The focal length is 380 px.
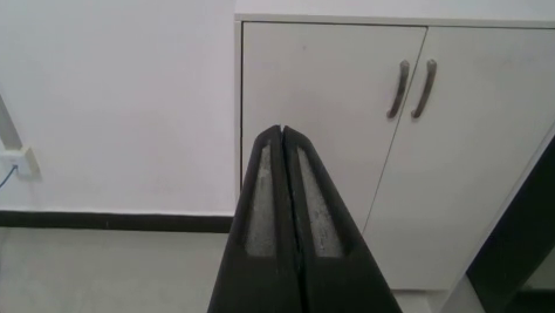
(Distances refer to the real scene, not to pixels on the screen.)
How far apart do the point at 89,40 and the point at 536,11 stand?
30.22 inches

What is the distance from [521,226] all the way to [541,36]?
50.8cm

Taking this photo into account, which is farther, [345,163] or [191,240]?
[191,240]

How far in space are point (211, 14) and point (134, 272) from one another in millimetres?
715

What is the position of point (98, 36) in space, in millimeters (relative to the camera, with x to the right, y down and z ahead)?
(-365, -244, 758)

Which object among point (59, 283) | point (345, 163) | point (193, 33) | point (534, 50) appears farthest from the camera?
point (59, 283)

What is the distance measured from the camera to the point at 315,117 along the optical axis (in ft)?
1.905

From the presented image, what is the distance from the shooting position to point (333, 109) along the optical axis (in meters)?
0.574

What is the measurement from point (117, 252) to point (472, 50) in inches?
38.99

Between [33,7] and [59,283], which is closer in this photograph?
[33,7]

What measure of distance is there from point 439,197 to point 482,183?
0.074m

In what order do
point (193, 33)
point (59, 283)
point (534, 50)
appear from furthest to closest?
point (59, 283)
point (193, 33)
point (534, 50)

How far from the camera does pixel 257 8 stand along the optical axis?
477mm

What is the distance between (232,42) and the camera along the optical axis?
2.573 feet

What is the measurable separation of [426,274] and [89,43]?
88.8 centimetres

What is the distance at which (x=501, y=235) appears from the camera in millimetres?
945

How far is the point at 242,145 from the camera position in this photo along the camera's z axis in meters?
0.587

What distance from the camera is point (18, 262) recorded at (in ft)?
3.373

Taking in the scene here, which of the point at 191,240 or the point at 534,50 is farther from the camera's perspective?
the point at 191,240

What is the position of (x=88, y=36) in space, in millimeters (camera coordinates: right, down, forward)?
(-386, -244, 757)

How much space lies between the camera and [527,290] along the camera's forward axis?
980 mm

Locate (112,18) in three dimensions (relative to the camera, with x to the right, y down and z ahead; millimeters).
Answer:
(-326, -273, 737)

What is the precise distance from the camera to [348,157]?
2.098ft
